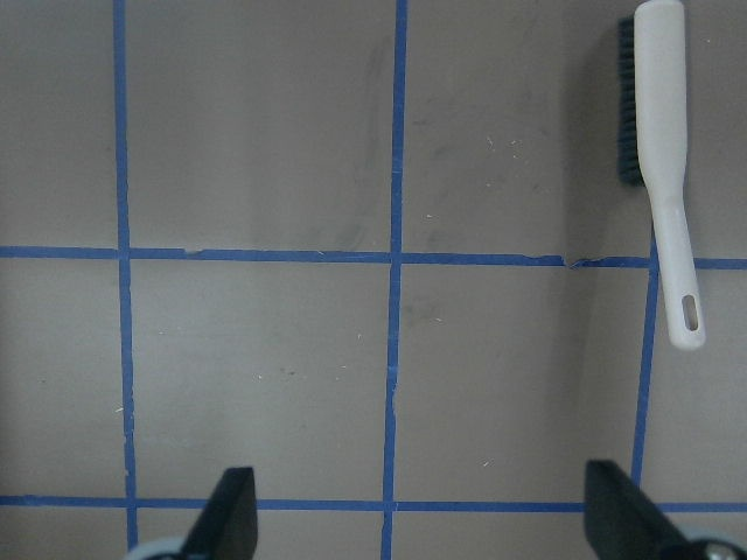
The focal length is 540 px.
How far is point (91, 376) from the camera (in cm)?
49.9
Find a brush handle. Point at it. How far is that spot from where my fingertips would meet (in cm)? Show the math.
Where the fingertips would meet: pixel (416, 477), depth ~ 16.0 cm
Brush handle: pixel (683, 308), depth ~ 41.4 cm
Ahead = object depth - fingertip depth = 41.4 - 16.0 = 25.4 cm
Right of the fingertips ~ 22.4 cm
Down from the fingertips ~ -3.8 cm
Total distance = sqrt(ahead**2 + right**2 + down**2) = sqrt(25.4**2 + 22.4**2 + (-3.8)**2) = 34.1 cm
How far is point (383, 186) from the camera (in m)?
0.48
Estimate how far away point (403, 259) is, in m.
0.49
